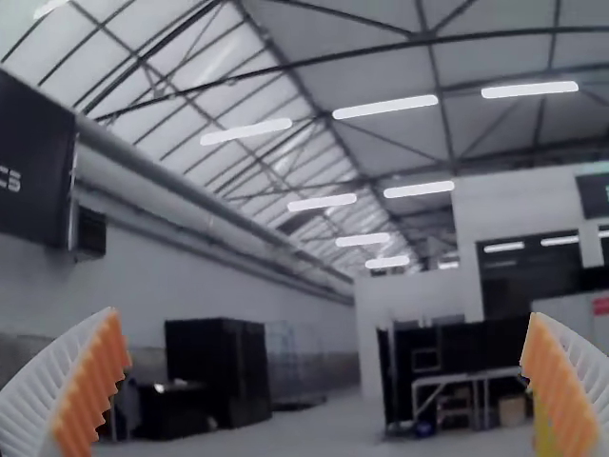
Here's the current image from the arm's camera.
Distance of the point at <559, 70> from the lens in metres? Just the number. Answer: 7.21
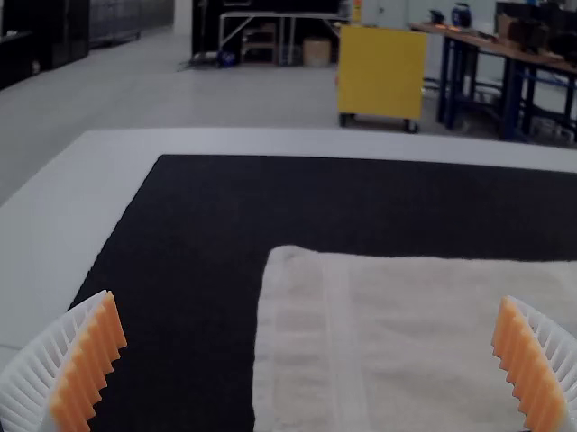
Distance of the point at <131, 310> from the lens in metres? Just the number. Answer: 0.45
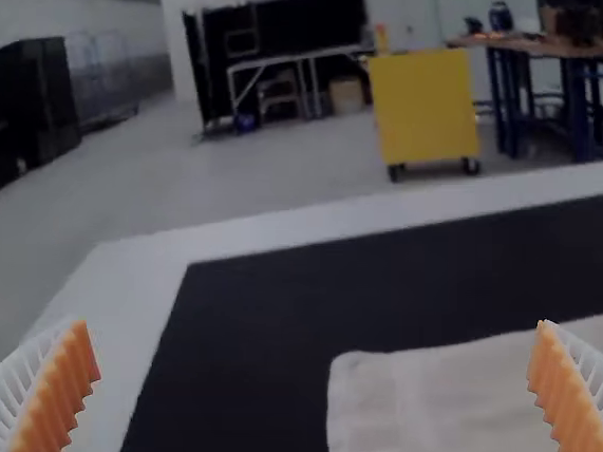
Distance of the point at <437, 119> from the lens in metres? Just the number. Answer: 3.60
